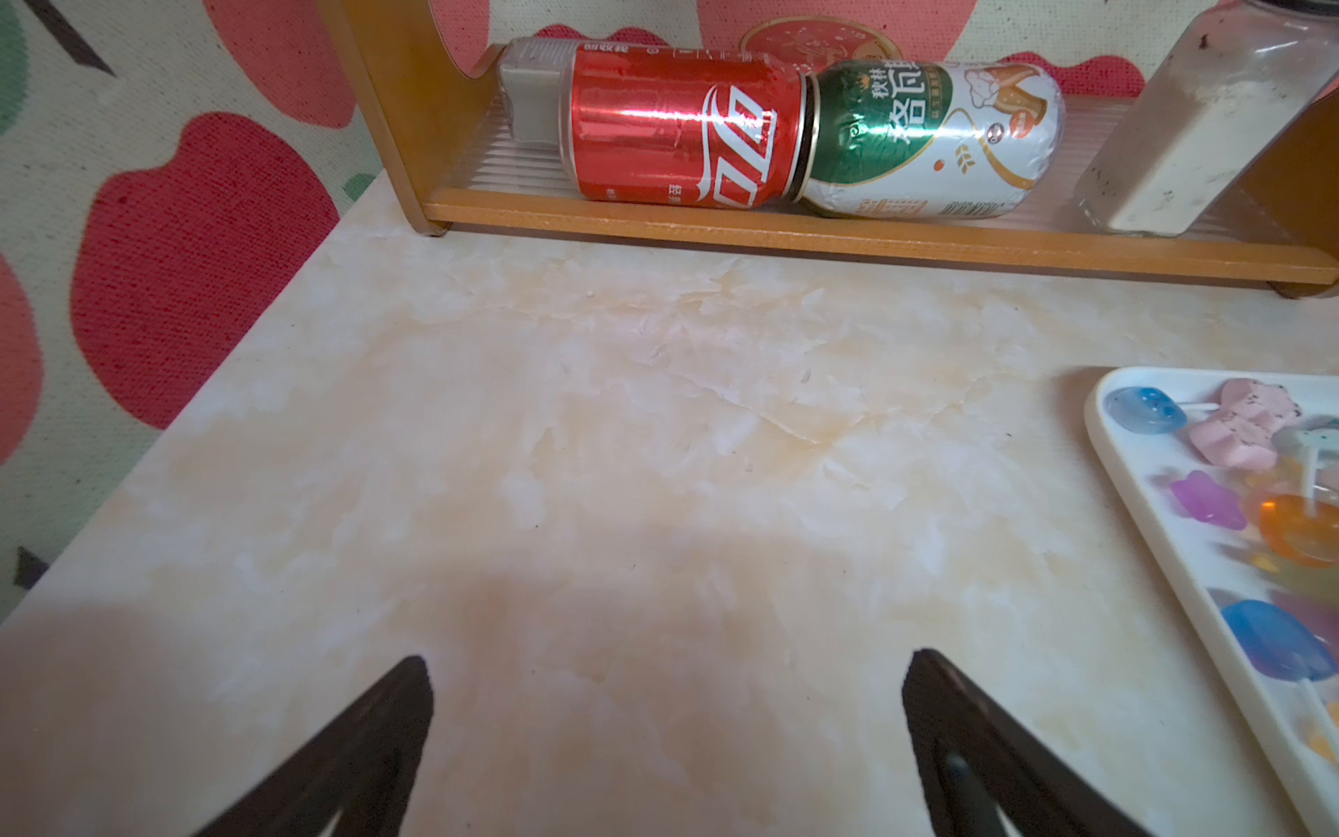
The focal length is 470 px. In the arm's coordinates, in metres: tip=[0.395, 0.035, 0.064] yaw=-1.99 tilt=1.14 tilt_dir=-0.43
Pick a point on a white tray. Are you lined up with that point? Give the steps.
White tray: at (1201, 553)
Going straight down, the gripper lands at: (657, 717)
Offset right in the picture ~ 0.194 m
Offset up in the picture ~ 0.046 m
Picture right, in the arm's axes = (cos(yaw), sin(yaw)) = (cos(-1.99), sin(-1.99)) = (-0.407, -0.913)
Picture up, in the arm's axes = (-sin(yaw), cos(yaw)) = (0.913, -0.407)
Move = offset right * picture right + offset up * picture up = 0.194 * (-0.407, -0.913) + 0.046 * (0.913, -0.407) = (-0.037, -0.196) m
Target = tip + move = (0.395, 0.035) + (-0.037, -0.196) = (0.358, -0.161) m
Distance to move = sqrt((-0.037)**2 + (-0.196)**2) = 0.199 m
Lined up (within 0.02 m)? 0.199 >= 0.02, so no
